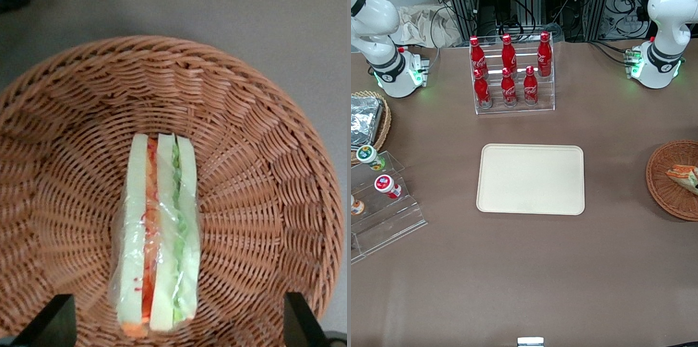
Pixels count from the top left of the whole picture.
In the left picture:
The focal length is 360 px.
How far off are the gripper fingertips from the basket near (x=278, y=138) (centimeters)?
That's about 14.9 cm.
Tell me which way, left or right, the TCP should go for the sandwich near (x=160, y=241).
My answer: left.
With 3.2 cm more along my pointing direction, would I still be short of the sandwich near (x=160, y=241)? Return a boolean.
True
